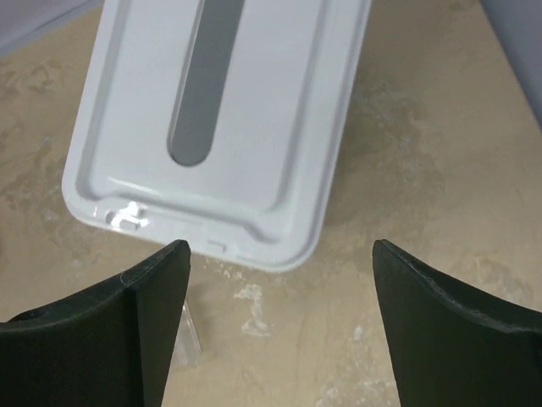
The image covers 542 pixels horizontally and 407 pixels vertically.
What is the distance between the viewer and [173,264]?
12.8 cm

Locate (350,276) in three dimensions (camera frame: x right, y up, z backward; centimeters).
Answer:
(8.6, -7.9, -39.4)

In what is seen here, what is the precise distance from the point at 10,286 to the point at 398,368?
0.539 metres

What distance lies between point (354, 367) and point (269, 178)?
0.805 ft

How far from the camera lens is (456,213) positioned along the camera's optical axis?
1.232 feet

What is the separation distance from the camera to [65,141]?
0.489m

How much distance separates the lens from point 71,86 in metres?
0.494

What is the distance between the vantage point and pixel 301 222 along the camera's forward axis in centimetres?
25.8

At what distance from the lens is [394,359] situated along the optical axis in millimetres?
119

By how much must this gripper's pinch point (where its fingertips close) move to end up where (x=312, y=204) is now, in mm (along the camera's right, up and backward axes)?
(25, 17, -108)

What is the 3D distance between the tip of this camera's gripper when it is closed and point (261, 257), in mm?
114

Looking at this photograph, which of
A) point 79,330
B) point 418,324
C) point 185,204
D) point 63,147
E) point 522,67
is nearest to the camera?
point 79,330

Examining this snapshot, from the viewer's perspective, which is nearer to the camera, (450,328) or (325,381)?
(450,328)

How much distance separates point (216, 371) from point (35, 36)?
19.83 inches

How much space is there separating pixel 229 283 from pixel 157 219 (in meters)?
0.169

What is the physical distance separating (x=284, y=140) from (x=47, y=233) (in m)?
0.380

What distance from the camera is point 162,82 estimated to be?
0.942 feet

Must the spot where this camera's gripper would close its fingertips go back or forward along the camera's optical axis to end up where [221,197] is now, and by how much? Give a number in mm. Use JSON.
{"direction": "forward", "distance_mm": 121}

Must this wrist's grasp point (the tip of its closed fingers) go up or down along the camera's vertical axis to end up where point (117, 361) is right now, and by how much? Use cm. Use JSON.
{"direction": "down", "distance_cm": 1.9}

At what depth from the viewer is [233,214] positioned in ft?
0.885

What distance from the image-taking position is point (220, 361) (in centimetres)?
41.9

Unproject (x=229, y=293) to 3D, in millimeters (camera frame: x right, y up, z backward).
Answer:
(-47, -104, -423)

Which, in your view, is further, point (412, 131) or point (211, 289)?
point (211, 289)

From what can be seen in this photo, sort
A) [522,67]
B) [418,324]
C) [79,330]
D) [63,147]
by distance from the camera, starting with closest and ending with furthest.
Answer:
[79,330]
[418,324]
[522,67]
[63,147]

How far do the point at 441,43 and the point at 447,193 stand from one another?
164mm

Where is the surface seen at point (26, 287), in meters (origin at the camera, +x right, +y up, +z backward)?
(-0.317, -0.110, -0.484)
